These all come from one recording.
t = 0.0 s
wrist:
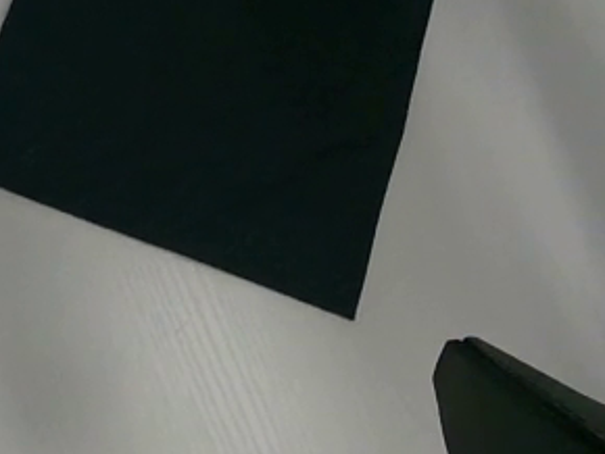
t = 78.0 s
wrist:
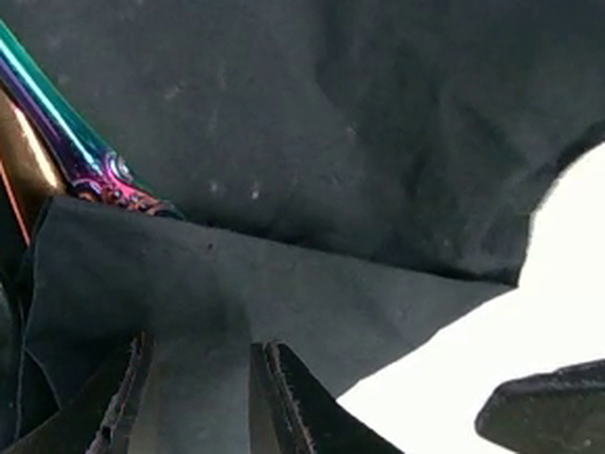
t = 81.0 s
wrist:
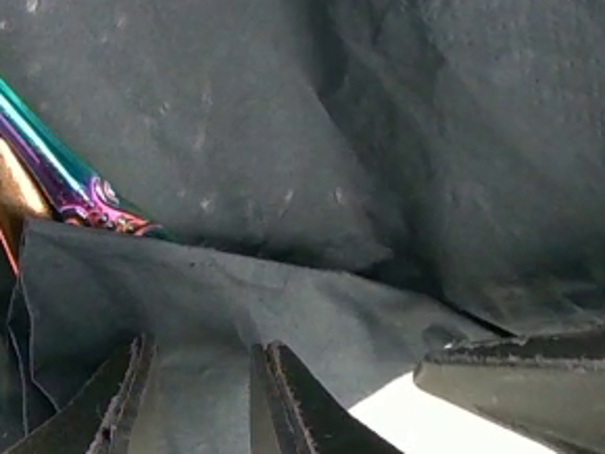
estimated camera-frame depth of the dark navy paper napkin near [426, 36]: 14.8 cm
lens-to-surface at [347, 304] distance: 16.2 cm
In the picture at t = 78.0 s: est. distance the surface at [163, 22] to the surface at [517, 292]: 11.4 cm
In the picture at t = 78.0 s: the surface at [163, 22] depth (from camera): 13.6 cm
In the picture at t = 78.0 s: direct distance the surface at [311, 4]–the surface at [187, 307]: 5.8 cm
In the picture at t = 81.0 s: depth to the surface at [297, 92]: 15.3 cm
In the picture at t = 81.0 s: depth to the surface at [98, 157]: 13.5 cm
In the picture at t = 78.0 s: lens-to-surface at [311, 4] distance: 14.9 cm
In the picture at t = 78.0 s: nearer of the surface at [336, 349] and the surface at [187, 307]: the surface at [187, 307]
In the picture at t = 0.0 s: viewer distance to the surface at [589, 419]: 11.0 cm
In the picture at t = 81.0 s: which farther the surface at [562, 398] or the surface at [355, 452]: the surface at [562, 398]
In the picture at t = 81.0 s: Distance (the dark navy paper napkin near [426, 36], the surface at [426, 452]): 10.3 cm
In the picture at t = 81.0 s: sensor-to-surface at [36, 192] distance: 12.8 cm
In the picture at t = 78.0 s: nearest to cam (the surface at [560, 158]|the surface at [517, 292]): the surface at [560, 158]
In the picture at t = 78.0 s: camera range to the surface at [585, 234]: 21.5 cm
